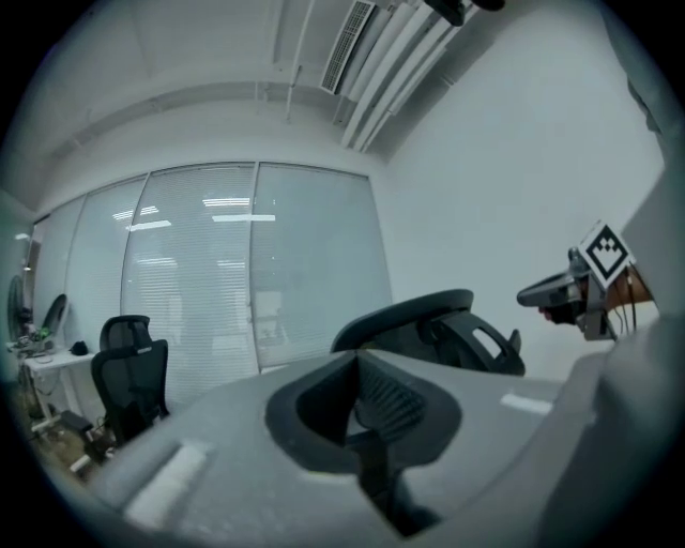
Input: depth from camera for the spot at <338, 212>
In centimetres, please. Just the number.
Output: 135.4
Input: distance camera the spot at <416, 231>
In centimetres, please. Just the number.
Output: 139.5
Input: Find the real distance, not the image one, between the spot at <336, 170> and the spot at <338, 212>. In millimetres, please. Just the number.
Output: 488
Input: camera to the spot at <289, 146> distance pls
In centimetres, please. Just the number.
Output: 129.3
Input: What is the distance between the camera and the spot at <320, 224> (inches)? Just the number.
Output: 49.9
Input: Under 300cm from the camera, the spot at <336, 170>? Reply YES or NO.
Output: YES
